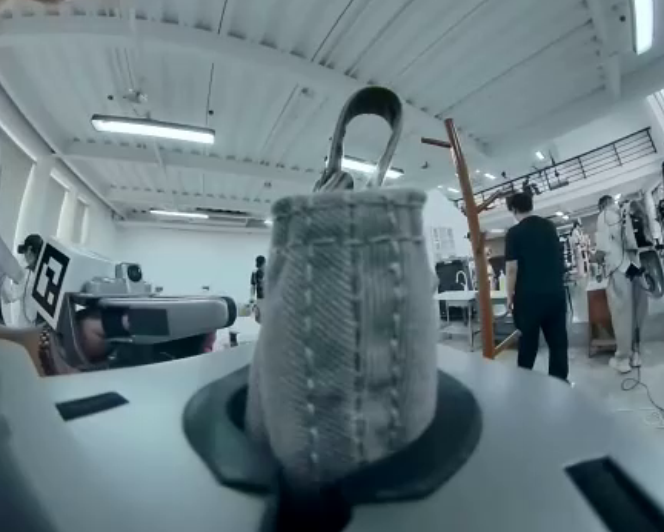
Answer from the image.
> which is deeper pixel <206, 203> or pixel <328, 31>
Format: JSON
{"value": "pixel <206, 203>"}
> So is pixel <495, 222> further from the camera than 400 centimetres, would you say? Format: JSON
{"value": true}
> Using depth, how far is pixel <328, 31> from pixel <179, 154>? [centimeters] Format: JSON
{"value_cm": 254}
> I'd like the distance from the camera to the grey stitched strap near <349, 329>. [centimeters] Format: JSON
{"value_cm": 6}
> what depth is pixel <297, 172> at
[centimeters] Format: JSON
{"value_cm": 339}
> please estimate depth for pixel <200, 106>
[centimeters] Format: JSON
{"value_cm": 175}
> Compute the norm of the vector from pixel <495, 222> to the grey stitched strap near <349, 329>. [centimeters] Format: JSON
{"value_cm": 777}
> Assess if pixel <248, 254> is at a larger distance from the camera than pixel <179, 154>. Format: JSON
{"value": true}
